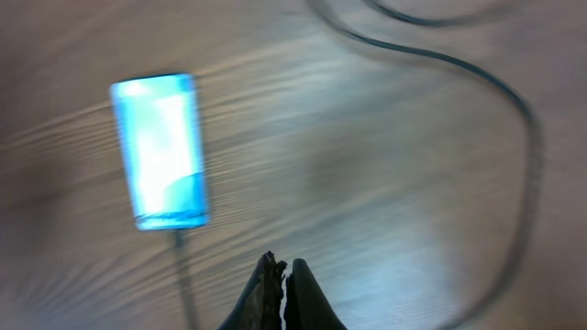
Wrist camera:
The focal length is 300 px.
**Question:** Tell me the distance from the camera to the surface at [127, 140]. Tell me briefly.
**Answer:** 31.0 cm, roughly.

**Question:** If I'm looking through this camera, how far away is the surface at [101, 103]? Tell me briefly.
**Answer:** About 30.9 cm from the camera.

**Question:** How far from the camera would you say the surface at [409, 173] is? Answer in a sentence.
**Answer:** It's 29.2 cm away.

